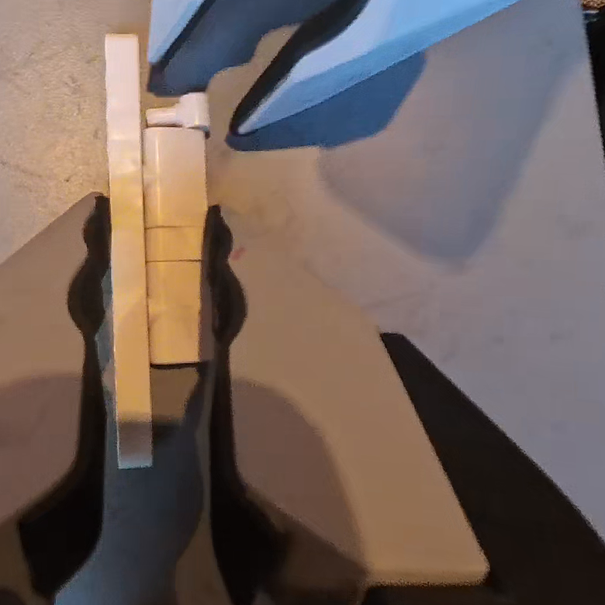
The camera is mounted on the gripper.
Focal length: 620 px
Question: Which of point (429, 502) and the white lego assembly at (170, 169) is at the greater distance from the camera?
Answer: The white lego assembly at (170, 169).

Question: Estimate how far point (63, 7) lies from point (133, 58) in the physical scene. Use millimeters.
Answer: Approximately 23 millimeters.

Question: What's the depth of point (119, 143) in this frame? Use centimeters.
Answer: Approximately 14.0 centimeters.

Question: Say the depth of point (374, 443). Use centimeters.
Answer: Approximately 8.2 centimeters.

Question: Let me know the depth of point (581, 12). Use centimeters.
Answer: Approximately 18.5 centimeters.

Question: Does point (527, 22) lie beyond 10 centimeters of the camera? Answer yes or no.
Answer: Yes.

